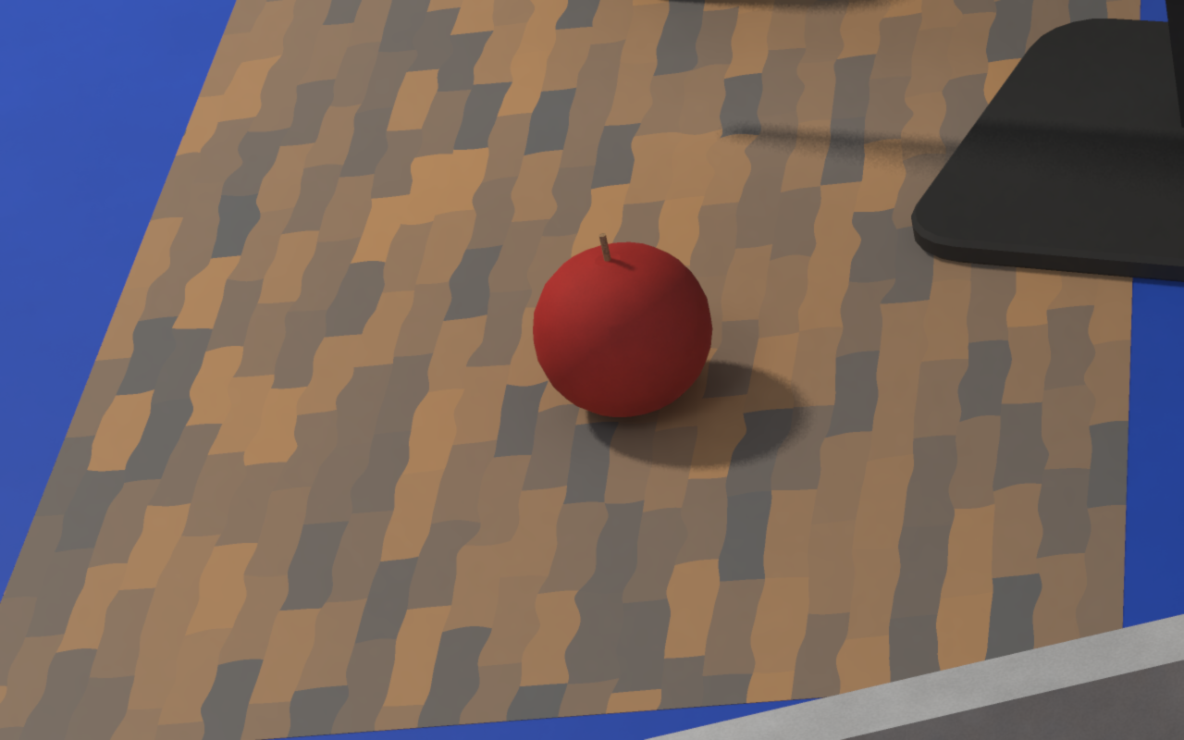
(1) In three-dimensional space, how far apart are point (26, 415) and point (1092, 477)? [metres] Round it. Digits only.
Solution: 0.4
(2) So how far away from us is point (632, 378) in this picture? [metres] Round it. Digits only.
Solution: 1.5
(3) I'm trying to figure out if point (1015, 490) or point (475, 158) is closer to the camera. Which?
Solution: point (1015, 490)
(4) Tell me how far it is between point (813, 640) and point (1015, 490). [metres] Round it. Digits only.
Solution: 0.1
(5) Which would the camera see as farther away: point (813, 640) or point (26, 415)?
Solution: point (26, 415)
